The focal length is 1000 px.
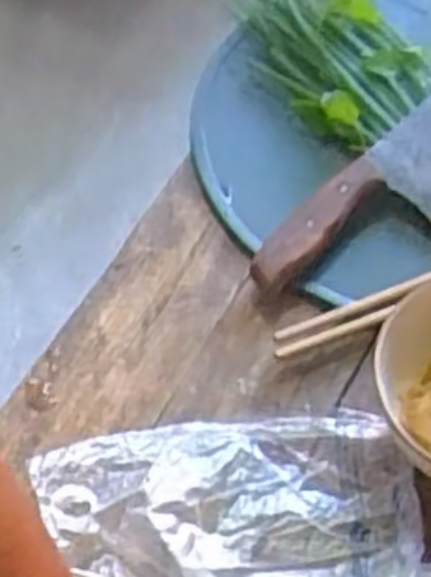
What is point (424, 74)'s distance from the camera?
0.740 metres

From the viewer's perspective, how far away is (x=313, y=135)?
0.753 m

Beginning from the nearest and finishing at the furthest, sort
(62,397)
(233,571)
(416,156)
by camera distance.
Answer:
(233,571) < (62,397) < (416,156)

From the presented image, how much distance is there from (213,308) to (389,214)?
0.440 ft

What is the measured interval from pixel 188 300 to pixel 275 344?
72 mm

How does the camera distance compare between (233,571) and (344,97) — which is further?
(344,97)

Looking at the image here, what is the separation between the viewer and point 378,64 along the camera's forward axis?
2.429 feet

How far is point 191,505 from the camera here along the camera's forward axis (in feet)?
1.873

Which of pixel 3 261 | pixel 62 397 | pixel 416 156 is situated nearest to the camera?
pixel 62 397

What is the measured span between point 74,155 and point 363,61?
935mm

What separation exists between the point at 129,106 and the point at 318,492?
1062 mm

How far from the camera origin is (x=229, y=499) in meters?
0.580

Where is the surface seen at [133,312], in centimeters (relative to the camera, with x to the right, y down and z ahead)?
(-5.5, 1.7, 66.9)

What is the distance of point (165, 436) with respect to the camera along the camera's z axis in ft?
1.980

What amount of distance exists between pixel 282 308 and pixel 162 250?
0.322ft

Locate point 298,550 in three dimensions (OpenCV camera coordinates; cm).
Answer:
(4.8, 15.2, 56.6)

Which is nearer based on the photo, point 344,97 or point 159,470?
point 159,470

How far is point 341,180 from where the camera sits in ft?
2.247

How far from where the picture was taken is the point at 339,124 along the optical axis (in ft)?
2.371

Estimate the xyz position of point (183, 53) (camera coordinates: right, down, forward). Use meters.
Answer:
(-0.047, -0.341, 1.505)

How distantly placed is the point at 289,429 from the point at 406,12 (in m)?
0.393

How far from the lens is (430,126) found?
71.4 cm

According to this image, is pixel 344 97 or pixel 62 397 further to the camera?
pixel 344 97
